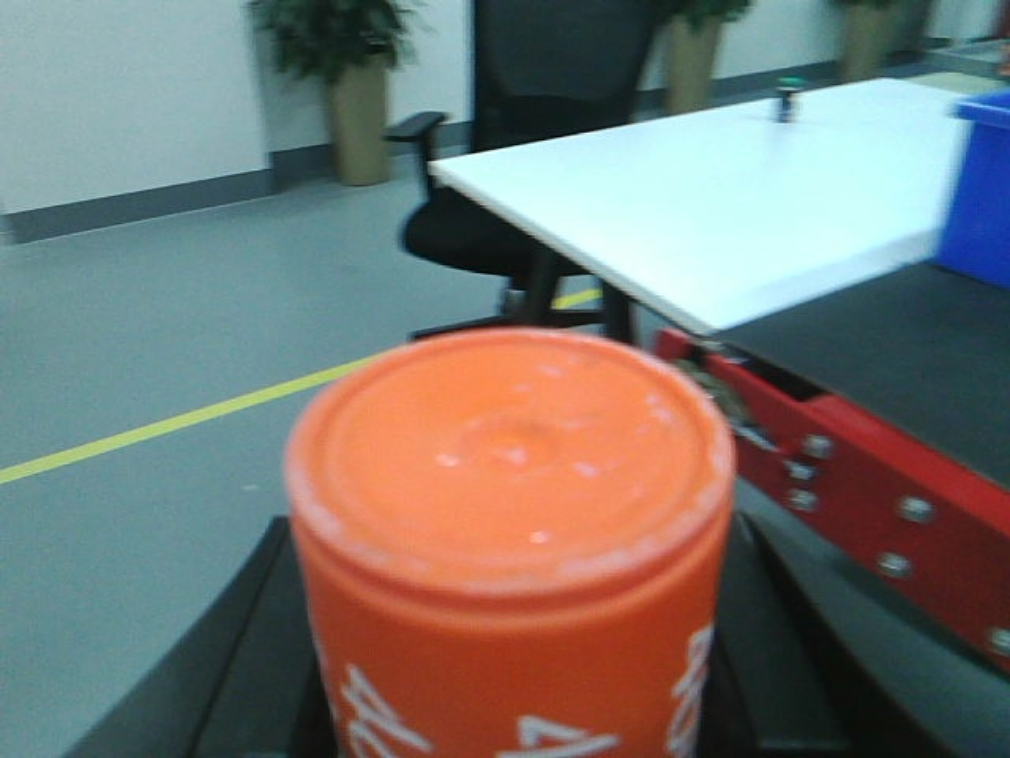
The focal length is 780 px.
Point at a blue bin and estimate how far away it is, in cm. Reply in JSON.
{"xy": [982, 180], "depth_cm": 79.4}
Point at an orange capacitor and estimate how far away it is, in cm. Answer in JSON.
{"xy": [513, 507], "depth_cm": 7.7}
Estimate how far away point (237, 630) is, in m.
0.092
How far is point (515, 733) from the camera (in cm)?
7.3
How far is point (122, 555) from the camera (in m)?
1.793
